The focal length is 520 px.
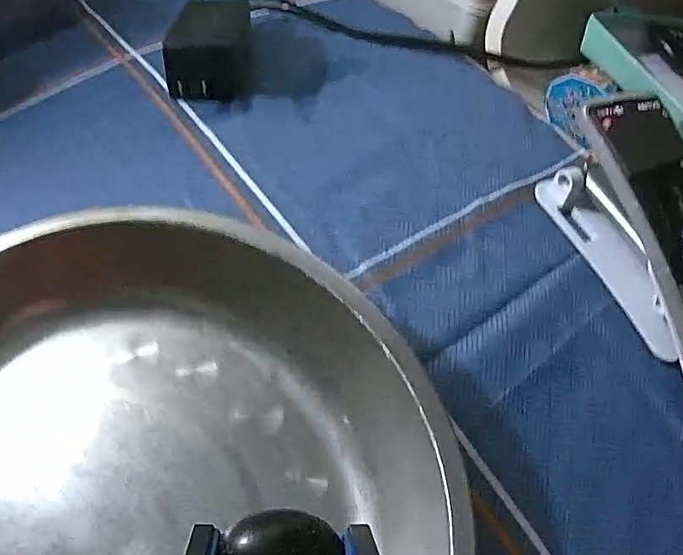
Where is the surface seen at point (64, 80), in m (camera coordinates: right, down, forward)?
(-0.168, -0.138, 0.286)

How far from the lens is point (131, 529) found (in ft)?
0.485

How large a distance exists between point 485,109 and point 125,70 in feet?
0.719

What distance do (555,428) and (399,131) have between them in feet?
0.554

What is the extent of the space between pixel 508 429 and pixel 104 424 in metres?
0.150

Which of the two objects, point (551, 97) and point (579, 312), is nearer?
point (579, 312)

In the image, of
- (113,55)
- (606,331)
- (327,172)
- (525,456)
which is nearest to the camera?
(525,456)

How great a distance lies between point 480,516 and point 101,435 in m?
0.139

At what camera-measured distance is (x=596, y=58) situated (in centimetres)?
29.6

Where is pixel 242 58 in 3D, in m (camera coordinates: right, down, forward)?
(-0.050, -0.125, 0.270)

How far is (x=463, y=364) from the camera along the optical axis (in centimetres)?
19.8

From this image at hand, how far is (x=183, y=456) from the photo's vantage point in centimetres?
16.5

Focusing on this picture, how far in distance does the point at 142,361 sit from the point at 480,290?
0.142 meters

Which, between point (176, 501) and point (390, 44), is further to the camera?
point (390, 44)

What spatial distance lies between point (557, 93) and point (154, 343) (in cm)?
29.0

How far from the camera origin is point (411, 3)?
41.8 cm

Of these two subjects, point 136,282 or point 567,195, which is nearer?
point 136,282

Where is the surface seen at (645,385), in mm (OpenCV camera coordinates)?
(139, 40, 205)

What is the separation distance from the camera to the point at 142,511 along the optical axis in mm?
152

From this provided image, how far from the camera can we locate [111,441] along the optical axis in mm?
164

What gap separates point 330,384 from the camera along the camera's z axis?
0.175m

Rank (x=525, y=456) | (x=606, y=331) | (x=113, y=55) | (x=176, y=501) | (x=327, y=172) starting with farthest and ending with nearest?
1. (x=113, y=55)
2. (x=327, y=172)
3. (x=606, y=331)
4. (x=525, y=456)
5. (x=176, y=501)

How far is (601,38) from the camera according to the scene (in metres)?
0.280
